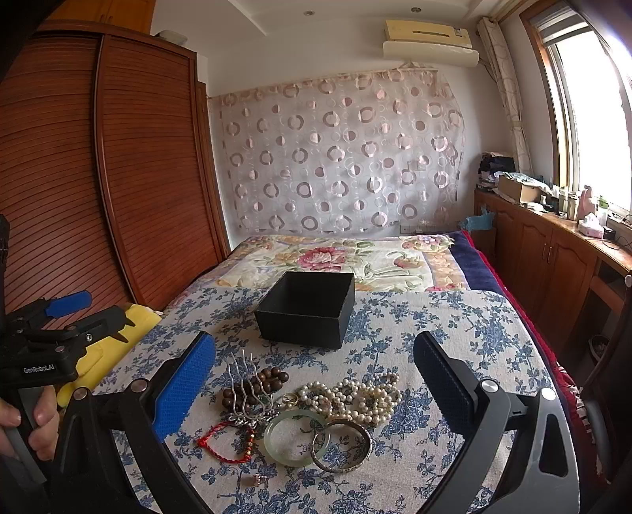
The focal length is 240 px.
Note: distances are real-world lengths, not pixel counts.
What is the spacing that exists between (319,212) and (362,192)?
442 mm

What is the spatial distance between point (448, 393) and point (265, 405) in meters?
0.249

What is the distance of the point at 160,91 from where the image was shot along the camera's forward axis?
2.704 ft

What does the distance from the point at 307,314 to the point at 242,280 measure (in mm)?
810

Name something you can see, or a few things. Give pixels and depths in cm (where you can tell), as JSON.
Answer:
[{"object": "wooden cabinet", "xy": [553, 245]}, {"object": "red cord bracelet", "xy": [225, 441]}, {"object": "open black box", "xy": [306, 310]}, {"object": "silver hair comb", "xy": [247, 390], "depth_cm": 26.2}, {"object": "blue-flowered cloth", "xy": [435, 324], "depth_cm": 34.5}, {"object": "jade bangle", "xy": [296, 437]}]

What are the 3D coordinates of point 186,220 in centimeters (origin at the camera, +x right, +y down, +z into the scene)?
(-71.0, -25.5, 119.7)

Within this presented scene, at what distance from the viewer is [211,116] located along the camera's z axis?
6.493ft

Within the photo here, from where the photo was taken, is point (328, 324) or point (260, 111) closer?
point (328, 324)

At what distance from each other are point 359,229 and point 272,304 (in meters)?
1.959

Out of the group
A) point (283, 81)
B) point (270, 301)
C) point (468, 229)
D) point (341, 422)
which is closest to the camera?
point (341, 422)

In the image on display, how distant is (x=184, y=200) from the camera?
1175 mm

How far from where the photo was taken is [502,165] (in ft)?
4.828

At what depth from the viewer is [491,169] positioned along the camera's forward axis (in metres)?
1.547

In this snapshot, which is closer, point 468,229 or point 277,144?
point 468,229

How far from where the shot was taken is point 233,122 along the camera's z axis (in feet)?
6.535

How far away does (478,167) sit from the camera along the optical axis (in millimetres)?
1740

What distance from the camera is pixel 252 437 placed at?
21.2cm

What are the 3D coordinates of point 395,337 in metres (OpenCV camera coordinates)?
(0.120, 0.106, 0.337)
